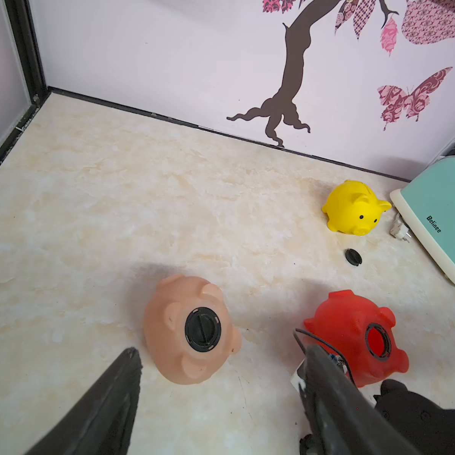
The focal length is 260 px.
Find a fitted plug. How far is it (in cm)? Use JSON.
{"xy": [203, 328], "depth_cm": 28.6}
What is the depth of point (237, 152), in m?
0.656
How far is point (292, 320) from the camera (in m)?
0.429
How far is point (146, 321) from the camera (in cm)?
29.6
